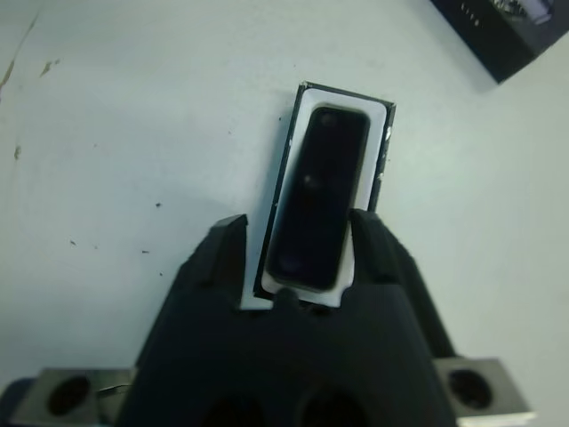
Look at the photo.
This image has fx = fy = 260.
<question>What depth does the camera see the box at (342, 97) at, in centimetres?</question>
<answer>13 cm</answer>
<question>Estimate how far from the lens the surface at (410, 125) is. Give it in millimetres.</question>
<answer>149 mm</answer>
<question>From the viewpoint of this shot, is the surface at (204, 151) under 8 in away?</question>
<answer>yes</answer>
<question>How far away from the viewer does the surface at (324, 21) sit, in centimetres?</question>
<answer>15 cm</answer>
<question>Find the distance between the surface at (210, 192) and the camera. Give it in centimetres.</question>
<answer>14 cm</answer>
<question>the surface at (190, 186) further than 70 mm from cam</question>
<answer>yes</answer>
